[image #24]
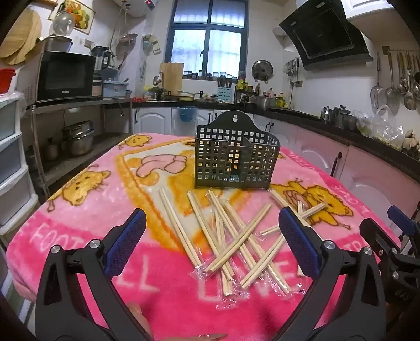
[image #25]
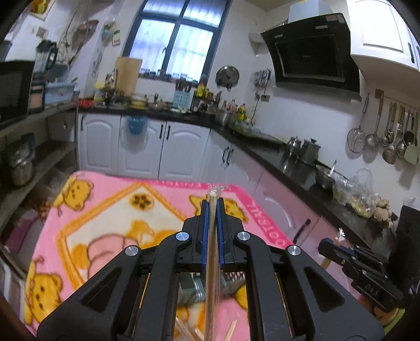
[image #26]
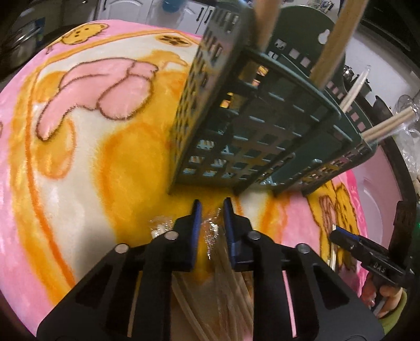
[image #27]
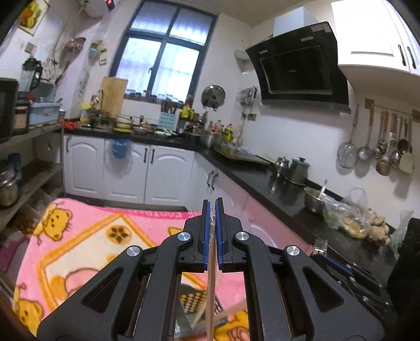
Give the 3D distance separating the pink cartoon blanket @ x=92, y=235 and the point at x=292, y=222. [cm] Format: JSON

{"value_cm": 66.8}

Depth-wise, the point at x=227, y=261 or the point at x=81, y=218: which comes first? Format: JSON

{"value": "point at x=227, y=261"}

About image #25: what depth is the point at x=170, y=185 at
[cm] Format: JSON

{"value_cm": 66.4}

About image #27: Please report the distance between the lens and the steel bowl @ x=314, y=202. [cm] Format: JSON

{"value_cm": 53.8}

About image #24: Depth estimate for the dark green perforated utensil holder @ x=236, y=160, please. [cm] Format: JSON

{"value_cm": 35.3}

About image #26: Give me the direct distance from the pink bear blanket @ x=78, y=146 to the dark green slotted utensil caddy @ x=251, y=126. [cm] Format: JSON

{"value_cm": 13.1}

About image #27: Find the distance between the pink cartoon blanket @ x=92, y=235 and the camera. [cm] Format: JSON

{"value_cm": 38.0}

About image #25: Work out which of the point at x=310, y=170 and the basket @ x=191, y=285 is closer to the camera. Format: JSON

{"value": "basket @ x=191, y=285"}

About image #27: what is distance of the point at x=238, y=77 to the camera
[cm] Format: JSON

{"value_cm": 191.4}

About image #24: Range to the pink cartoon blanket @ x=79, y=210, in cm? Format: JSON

{"value_cm": 21.6}

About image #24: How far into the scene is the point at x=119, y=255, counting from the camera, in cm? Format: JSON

{"value_cm": 6.7}

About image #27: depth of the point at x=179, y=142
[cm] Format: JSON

{"value_cm": 141.1}

